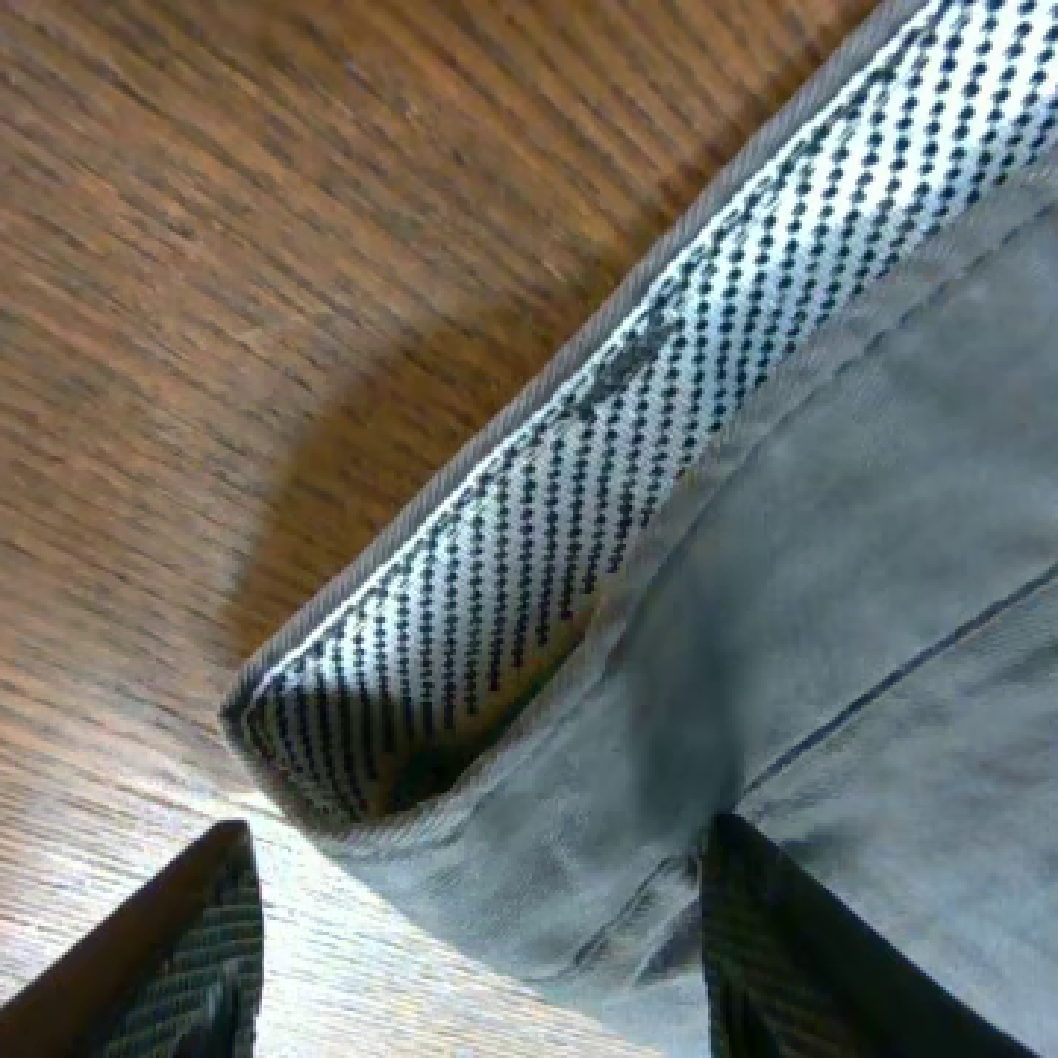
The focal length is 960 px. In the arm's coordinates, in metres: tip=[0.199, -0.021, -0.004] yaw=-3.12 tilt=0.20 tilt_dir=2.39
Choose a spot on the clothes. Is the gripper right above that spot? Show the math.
Clothes: at (1015, 589)
Spot straight below the gripper: (478, 868)
Gap right in the image ≈ 0.058 m
Gap up in the image ≈ 0.021 m
Image right, in the arm's axes = (cos(yaw), sin(yaw)) = (cos(-3.12), sin(-3.12)) = (-1.000, -0.022)
Image up, in the arm's axes = (-sin(yaw), cos(yaw)) = (0.022, -1.000)
Move = gap right * image right + gap up * image up = 0.058 * (-1.000, -0.022) + 0.021 * (0.022, -1.000) = (-0.058, -0.022) m
Goal = tip + move = (0.199, -0.021) + (-0.058, -0.022) = (0.141, -0.043) m
Distance to move = sqrt((-0.058)^2 + (-0.022)^2) = 0.062 m
Lined up (within 0.02 m)? 0.062 >= 0.02, so no
